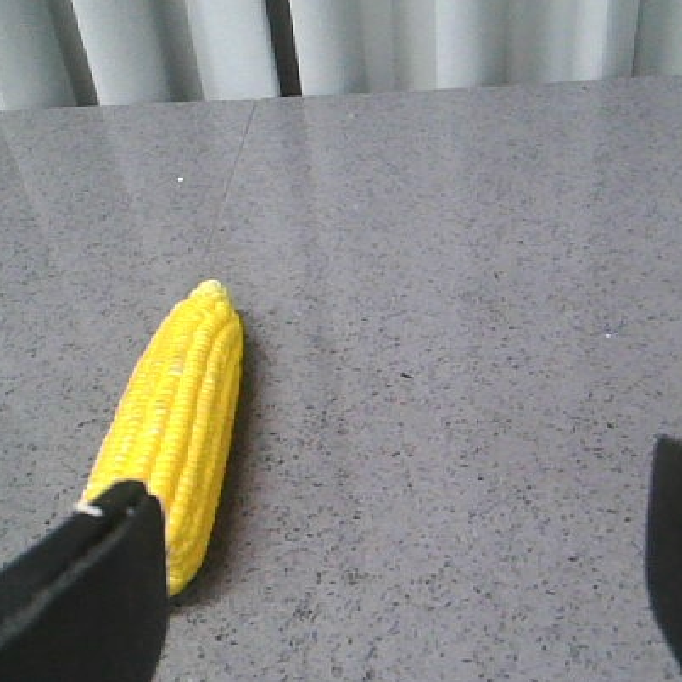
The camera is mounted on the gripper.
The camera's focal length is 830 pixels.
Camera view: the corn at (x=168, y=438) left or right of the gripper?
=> left
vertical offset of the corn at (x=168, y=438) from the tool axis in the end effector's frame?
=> 9.0 cm down
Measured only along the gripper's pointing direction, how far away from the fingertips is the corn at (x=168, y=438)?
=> ~18.4 cm
